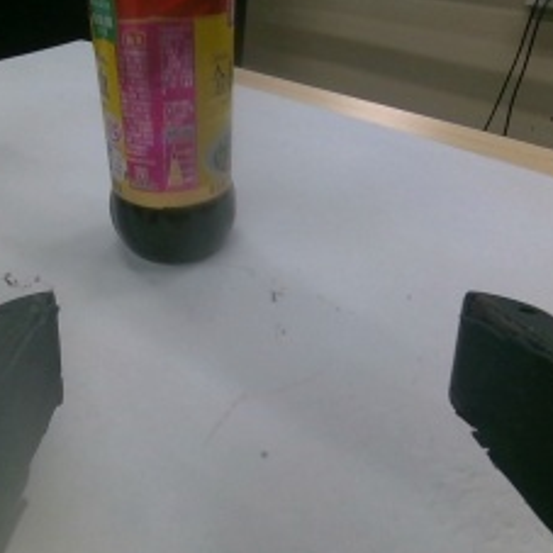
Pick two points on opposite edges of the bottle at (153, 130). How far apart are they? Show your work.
True size ≈ 5.5 cm
Endpoints: (105, 130), (230, 130)
Size in the image = 230 - 105 = 125 px
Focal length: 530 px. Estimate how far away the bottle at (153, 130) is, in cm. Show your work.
Depth = focal length · true size / size in the image = 530 · 5.5 / 125 = 23.3 cm
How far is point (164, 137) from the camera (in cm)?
22.7
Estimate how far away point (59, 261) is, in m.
0.276
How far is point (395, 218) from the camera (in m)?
0.310
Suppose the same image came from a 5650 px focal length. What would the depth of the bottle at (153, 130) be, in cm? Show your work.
Depth = focal length · true size / size in the image = 5650 · 5.5 / 125 = 248.6 cm
